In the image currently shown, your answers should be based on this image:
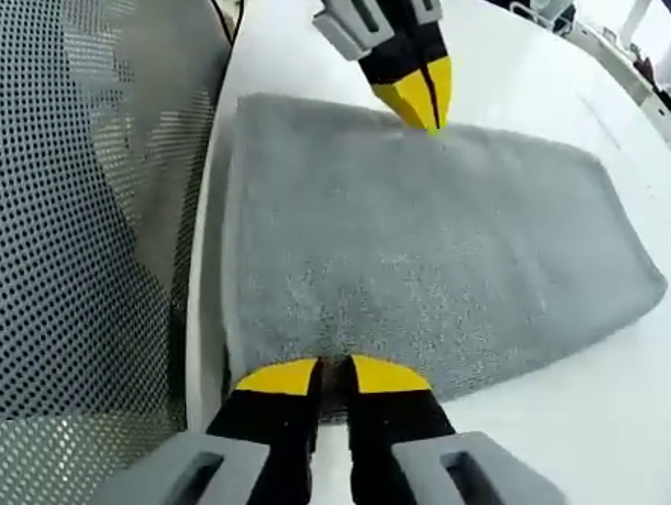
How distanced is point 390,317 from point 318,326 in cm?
3.3

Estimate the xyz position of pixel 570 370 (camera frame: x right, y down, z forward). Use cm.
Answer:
(15.0, 8.1, 15.5)

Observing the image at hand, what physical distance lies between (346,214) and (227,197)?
6.2 cm

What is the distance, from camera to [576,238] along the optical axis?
203 mm

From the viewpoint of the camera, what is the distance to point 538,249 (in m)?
0.19

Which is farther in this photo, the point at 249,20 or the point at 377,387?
the point at 249,20

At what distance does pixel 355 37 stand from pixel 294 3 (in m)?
0.29

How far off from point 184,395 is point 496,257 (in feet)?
0.59

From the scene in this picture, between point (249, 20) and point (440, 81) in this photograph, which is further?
point (249, 20)

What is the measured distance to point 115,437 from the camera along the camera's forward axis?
85 mm

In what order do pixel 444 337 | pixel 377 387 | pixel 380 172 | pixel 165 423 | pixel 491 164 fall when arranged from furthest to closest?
pixel 491 164 → pixel 380 172 → pixel 444 337 → pixel 165 423 → pixel 377 387

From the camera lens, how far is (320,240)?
0.16m

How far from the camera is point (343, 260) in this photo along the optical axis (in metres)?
0.15

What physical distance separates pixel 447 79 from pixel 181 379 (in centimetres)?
21.3

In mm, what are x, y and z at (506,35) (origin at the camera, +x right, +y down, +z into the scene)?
(345, -410, 454)

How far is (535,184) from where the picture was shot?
21.9cm

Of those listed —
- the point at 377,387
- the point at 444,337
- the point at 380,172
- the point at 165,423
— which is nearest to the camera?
the point at 377,387

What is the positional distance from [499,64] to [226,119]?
1.241 ft

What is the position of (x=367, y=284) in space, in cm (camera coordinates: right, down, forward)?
(1.5, 1.5, 15.1)

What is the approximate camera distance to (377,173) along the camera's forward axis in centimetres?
18.3

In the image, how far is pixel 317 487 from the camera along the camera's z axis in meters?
0.11

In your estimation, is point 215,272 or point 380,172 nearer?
point 215,272

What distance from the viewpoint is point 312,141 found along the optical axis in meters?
0.18
